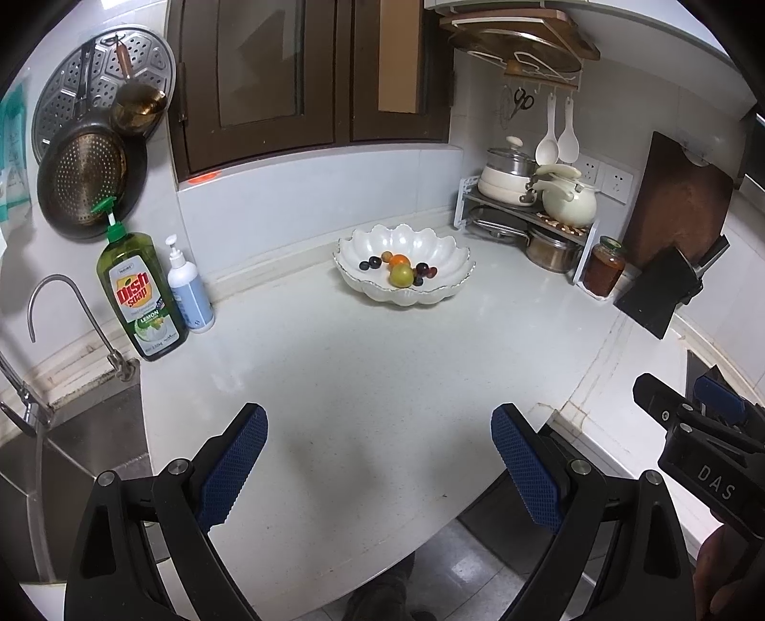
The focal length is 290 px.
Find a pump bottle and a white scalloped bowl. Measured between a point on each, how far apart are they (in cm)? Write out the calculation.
Pump bottle: pixel (189, 292), depth ≈ 42.5 cm
White scalloped bowl: pixel (445, 249), depth ≈ 64.9 cm
Offset across the image ≈ 48.9 cm
Depth offset = 64.9 - 42.5 = 22.4 cm
Straight-line distance = √(offset across the image² + depth offset²) = √(48.9² + 22.4²) = 53.8 cm
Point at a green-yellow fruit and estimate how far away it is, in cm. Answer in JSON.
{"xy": [400, 276], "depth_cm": 55.9}
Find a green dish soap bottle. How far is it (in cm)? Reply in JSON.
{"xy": [139, 296], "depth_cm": 35.2}
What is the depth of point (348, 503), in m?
0.284
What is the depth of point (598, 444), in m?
0.321
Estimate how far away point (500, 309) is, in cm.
56.0
